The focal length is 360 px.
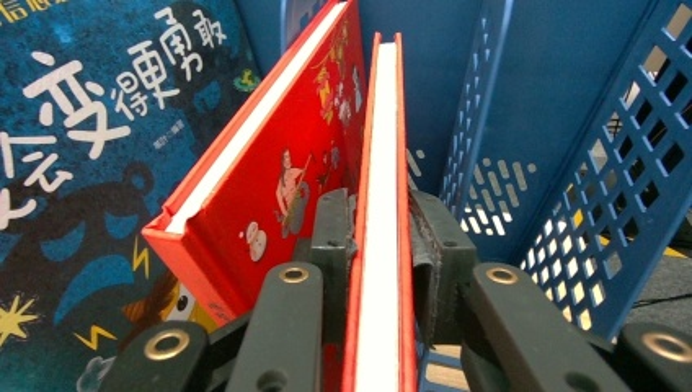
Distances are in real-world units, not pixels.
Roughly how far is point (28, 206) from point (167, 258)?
8.0 centimetres

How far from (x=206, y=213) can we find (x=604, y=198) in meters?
0.207

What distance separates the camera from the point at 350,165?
20.2 centimetres

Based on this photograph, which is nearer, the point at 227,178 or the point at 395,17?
the point at 227,178

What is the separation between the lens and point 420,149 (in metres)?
0.271

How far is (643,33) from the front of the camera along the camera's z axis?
7.10 inches

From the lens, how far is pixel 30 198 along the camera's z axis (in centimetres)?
12.4

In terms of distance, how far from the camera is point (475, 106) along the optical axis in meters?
0.162

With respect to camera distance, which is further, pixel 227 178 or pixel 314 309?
pixel 227 178

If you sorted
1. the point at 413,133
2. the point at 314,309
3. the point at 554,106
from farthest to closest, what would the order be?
the point at 413,133 > the point at 554,106 > the point at 314,309

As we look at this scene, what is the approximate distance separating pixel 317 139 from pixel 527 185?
0.196 meters

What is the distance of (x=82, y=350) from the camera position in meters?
0.146

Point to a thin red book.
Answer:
(379, 203)

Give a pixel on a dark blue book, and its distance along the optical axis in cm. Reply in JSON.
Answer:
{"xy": [90, 164], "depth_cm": 14.3}

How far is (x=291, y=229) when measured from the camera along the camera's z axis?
0.414ft

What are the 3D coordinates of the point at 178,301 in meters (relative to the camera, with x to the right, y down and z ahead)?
(-0.092, 0.058, 0.195)

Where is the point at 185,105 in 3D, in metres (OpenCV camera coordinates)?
(-0.085, -0.048, 0.187)

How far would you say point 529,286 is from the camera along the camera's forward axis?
6.4cm

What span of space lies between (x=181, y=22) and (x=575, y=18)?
0.679 feet
